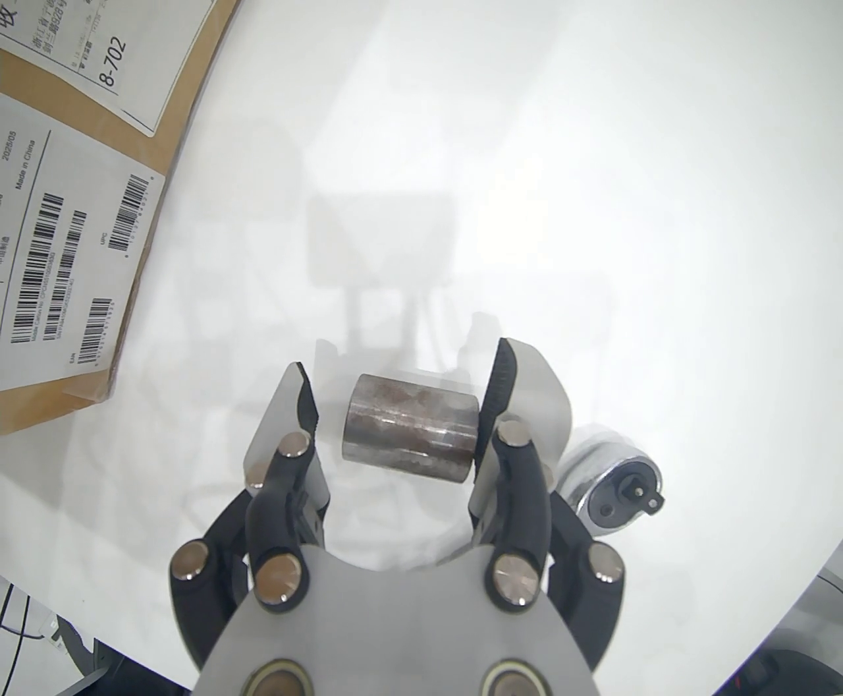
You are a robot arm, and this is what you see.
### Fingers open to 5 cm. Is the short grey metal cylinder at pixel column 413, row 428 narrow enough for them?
Yep

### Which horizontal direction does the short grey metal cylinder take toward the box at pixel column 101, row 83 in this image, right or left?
left

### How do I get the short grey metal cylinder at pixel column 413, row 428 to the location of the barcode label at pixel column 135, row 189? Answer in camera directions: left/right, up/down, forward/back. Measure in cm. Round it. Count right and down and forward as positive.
[-12, -9, +2]

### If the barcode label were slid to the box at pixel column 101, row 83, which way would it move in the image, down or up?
up

